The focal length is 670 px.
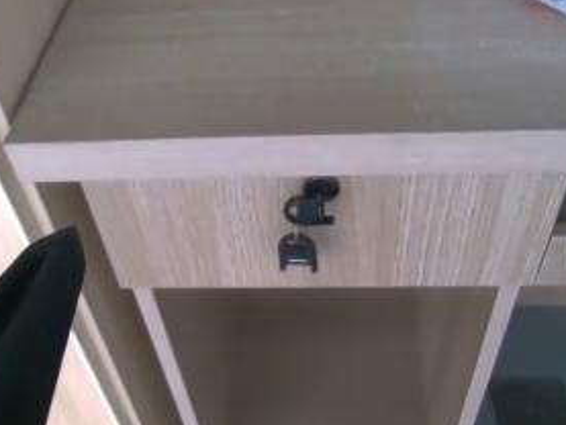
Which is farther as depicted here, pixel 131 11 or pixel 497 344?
pixel 497 344

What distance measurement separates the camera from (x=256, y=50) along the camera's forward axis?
1.370ft

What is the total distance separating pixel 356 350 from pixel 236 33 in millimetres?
587

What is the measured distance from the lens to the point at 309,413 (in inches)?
33.67

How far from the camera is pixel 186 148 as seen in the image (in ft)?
1.196

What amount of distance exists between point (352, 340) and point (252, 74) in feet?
1.967

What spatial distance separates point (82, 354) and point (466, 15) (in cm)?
36.9

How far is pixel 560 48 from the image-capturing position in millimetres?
405

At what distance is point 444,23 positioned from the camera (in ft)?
1.403

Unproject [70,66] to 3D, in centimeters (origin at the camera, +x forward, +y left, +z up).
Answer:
(41.4, 13.1, 8.9)

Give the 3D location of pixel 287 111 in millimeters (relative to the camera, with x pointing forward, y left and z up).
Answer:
(375, -2, 55)

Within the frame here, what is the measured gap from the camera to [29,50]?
40.8 centimetres

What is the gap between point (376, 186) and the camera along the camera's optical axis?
400 mm

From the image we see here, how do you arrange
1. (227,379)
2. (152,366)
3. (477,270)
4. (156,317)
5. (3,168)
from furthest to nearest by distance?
(227,379) > (152,366) > (156,317) > (477,270) > (3,168)

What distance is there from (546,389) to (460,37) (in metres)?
0.757

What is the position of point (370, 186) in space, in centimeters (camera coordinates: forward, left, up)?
(40.0, -5.2, 1.4)

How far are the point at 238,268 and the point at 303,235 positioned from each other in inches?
2.63

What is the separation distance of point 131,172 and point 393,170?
14.6 cm

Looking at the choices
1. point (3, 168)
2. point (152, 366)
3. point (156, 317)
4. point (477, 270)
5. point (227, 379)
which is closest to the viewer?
point (3, 168)

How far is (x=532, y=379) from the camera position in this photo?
3.319 feet

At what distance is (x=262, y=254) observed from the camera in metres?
0.441

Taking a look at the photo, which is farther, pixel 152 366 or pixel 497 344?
pixel 152 366

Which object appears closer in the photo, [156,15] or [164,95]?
[164,95]
